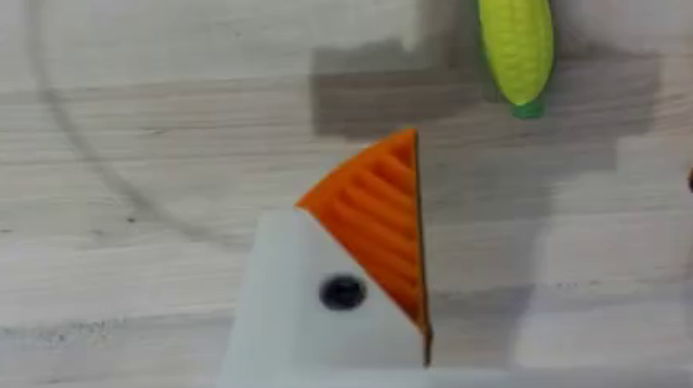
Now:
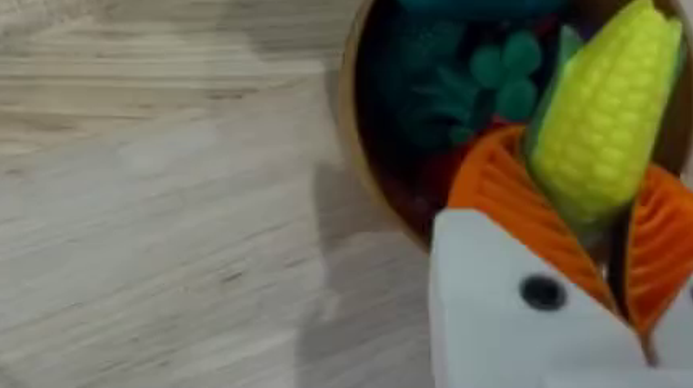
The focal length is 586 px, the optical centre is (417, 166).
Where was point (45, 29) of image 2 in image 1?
out of view
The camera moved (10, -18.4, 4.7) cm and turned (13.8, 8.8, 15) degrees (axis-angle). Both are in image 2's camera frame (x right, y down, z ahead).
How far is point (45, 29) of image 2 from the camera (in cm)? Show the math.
In image 1: out of view, so can't triangulate
Depth ≈ 26.9 cm
